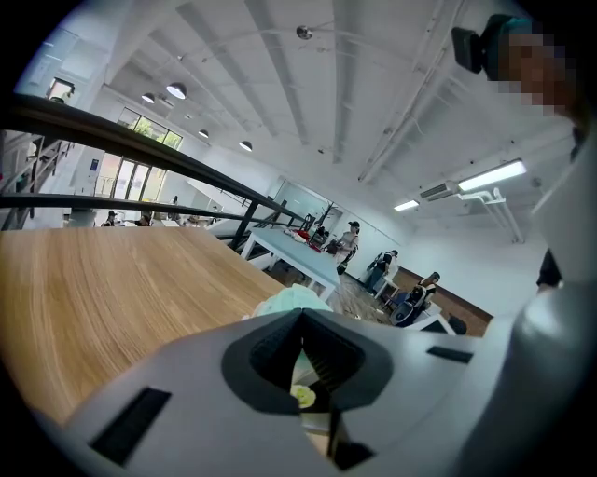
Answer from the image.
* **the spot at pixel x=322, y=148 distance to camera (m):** 4.56
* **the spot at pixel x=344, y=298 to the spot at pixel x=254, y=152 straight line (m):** 6.30
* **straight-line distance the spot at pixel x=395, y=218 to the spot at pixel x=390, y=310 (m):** 3.29
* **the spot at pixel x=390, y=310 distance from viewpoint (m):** 3.65
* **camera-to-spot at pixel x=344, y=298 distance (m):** 3.17
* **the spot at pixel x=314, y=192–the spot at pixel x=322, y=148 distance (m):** 1.66
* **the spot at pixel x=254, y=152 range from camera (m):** 5.26
